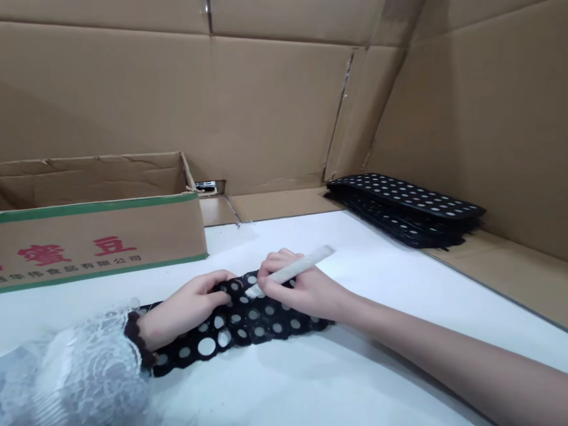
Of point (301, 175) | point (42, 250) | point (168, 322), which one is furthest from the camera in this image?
point (301, 175)

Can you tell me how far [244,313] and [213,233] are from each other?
224 mm

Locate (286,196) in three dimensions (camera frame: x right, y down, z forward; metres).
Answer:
(0.005, -0.066, 0.630)

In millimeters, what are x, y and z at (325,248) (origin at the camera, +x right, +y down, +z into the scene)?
(37, 45, 210)

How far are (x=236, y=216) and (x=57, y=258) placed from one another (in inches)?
12.92

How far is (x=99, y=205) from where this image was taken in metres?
0.201

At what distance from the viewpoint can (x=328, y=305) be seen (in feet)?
0.702

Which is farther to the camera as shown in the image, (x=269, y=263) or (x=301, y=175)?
(x=301, y=175)

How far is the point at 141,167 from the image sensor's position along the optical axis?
1.450 ft

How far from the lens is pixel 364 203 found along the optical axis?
52.9cm

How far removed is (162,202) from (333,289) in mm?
229

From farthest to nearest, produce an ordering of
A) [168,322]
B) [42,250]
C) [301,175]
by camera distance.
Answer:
[301,175], [42,250], [168,322]

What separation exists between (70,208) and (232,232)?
0.913 feet

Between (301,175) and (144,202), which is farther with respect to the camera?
(301,175)

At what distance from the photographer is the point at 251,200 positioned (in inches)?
22.99

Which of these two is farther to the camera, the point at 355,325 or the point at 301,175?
the point at 301,175

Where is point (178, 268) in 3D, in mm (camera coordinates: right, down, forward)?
(-169, 119, 310)

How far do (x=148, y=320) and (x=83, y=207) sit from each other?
6.79 inches

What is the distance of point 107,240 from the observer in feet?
0.776

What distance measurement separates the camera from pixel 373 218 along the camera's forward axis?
0.487 meters

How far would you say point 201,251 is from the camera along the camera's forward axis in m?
0.326

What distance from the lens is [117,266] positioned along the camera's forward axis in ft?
0.886

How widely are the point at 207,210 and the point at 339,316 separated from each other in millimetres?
410
